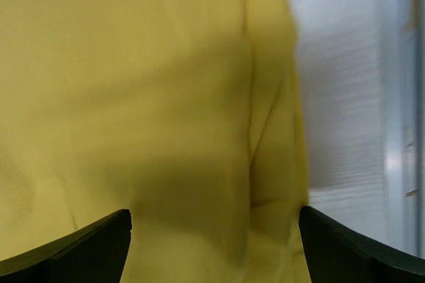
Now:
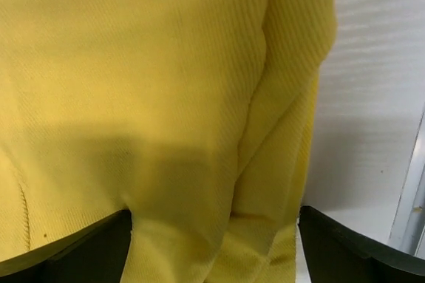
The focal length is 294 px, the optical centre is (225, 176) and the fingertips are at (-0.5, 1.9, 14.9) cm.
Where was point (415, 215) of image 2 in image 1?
[411, 199]
